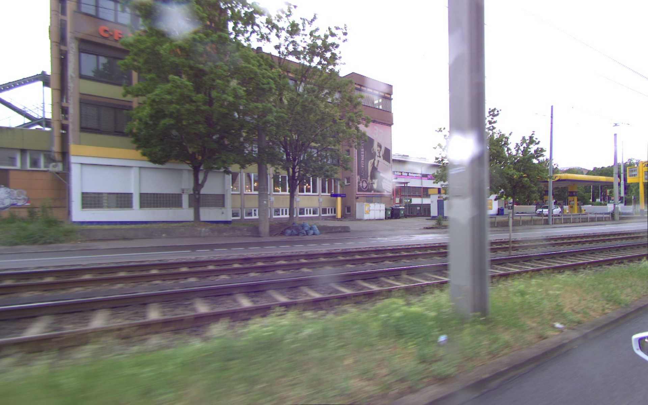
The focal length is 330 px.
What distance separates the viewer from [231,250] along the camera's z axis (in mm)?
12028

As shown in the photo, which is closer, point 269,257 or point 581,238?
point 269,257

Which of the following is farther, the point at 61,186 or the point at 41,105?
the point at 41,105

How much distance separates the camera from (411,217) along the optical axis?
37362 mm

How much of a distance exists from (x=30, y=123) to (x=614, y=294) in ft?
118

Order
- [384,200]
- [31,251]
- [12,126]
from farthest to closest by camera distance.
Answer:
[384,200] → [12,126] → [31,251]

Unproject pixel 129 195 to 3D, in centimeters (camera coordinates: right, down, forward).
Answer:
(-1296, -60, 2186)

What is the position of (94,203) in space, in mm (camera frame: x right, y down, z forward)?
(-14404, -103, 20627)

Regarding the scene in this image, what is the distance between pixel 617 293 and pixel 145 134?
66.1 feet

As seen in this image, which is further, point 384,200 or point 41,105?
point 384,200

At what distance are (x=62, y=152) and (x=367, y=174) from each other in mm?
28500

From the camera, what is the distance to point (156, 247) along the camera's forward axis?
46.6ft

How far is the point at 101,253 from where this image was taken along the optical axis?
39.6ft

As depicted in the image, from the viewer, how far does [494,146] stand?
1055 inches

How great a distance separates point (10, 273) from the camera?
691 centimetres

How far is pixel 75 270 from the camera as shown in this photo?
7433mm

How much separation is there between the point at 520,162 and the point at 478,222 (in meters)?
34.1

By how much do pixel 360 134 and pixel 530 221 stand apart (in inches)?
920

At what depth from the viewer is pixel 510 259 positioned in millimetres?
9834

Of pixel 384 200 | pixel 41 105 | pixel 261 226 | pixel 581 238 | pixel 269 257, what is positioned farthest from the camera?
pixel 384 200

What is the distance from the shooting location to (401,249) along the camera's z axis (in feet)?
38.9

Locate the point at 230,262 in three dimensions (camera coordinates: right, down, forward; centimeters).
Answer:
(-260, 150, 898)

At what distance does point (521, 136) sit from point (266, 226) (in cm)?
2747
